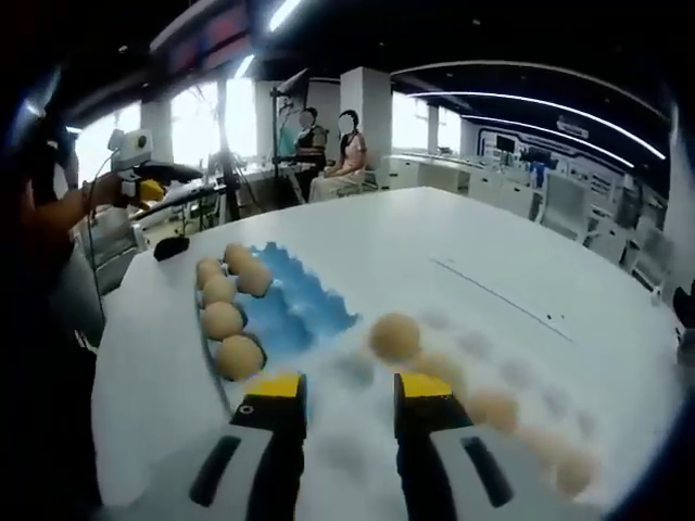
In this photo, of the point at (321, 147) and the point at (160, 215), the one closer to the camera is the point at (321, 147).
The picture puts the point at (177, 295) at a depth of 28.6 centimetres.
Along the camera's viewing axis, the point at (434, 295) is 29.5 centimetres out.
Between the point at (474, 178) and the point at (359, 432), the lens is nearest to the point at (359, 432).
The camera's distance to the point at (307, 449) comes out to 10.9 centimetres.
As the crow flies, the point at (307, 449) to the point at (474, 178) is 280.1 centimetres.
